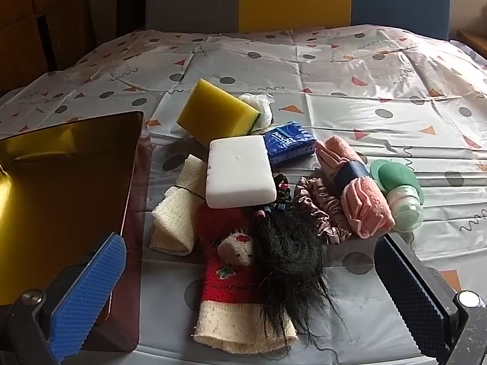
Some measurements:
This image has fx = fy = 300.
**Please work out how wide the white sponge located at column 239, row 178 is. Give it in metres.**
0.055

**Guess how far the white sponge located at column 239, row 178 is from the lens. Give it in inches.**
10.0

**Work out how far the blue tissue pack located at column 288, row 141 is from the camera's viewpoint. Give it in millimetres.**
345

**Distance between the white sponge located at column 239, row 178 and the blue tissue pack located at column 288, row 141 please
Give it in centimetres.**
11.2

